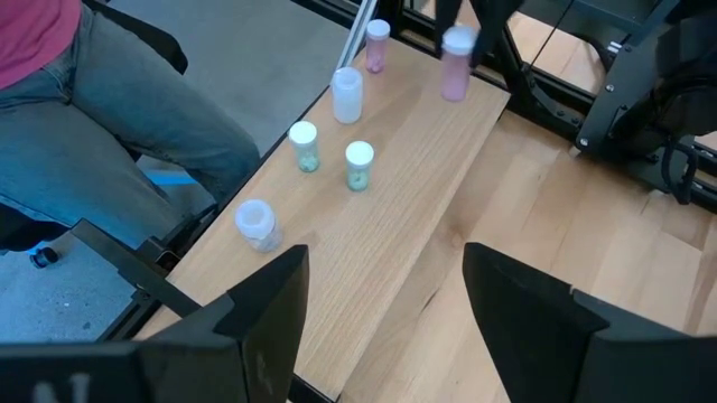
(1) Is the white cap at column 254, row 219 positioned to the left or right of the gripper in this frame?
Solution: left
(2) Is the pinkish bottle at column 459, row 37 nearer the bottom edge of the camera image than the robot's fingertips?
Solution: no
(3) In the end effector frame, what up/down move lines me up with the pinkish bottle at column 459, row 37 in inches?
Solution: up by 3.0
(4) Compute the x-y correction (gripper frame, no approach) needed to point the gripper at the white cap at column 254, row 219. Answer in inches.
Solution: left by 4.0; down by 2.7
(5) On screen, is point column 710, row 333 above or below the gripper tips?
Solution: below
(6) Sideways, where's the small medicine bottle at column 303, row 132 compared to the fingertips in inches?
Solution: left by 2.7
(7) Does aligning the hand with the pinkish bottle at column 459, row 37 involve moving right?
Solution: yes
